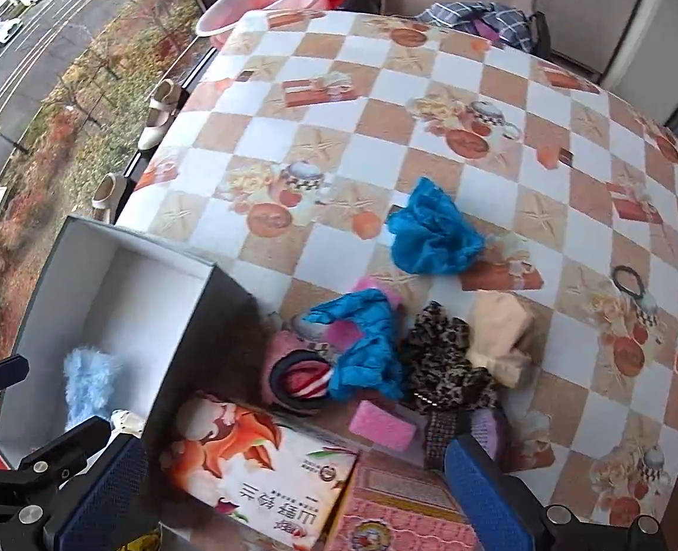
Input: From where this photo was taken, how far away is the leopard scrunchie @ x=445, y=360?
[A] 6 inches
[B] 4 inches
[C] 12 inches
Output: C
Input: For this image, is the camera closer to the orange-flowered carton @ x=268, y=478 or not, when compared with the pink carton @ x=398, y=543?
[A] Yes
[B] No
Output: B
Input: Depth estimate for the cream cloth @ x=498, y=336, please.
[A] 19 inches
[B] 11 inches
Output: B
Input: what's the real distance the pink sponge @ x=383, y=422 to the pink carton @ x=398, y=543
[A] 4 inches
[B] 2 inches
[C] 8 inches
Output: A
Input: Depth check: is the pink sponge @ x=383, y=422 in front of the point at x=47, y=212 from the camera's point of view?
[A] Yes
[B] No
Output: A
